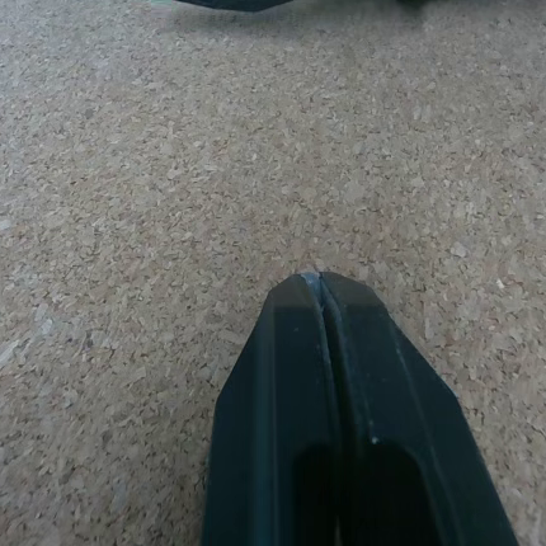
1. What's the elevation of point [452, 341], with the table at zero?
Its height is 0.0 in.
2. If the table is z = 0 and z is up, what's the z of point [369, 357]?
Its height is 1.0 in.
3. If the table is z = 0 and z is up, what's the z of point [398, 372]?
It's 1.0 in up.
